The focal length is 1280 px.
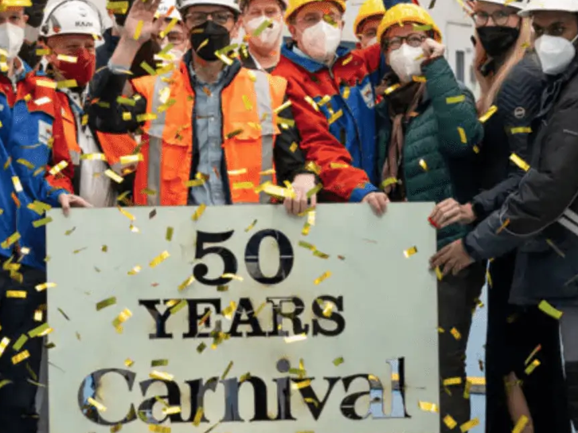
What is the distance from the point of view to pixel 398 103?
19.4 ft

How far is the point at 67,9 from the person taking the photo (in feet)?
18.5

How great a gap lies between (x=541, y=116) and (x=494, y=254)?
59 cm

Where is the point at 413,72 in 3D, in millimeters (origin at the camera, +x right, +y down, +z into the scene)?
(550, -638, 5719)

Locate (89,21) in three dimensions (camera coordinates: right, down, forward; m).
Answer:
(-0.88, -0.86, 5.64)

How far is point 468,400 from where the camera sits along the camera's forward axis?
18.2ft

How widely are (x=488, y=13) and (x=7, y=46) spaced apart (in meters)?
2.08

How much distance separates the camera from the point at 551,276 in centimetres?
514

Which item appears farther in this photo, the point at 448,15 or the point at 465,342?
the point at 448,15

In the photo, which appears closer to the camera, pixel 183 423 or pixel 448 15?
pixel 183 423

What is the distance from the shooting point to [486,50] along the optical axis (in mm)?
5745

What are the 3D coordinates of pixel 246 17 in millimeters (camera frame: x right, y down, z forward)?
(-198, -923, 5973)

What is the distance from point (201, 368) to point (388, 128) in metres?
1.61

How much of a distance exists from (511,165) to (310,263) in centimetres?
109

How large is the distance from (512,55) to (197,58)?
141cm

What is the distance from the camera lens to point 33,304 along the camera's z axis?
17.3 ft

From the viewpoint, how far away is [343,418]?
17.0 feet

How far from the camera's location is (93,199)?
5.59m

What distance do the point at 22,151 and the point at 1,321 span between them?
27.8 inches

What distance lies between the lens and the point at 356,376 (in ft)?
17.1
